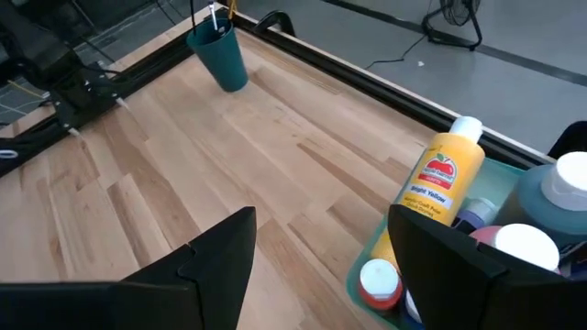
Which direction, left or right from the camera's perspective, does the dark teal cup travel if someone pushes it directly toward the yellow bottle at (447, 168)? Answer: right
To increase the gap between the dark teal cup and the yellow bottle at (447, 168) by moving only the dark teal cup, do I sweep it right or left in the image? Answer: left
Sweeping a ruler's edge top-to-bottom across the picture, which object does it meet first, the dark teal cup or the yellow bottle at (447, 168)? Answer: the dark teal cup
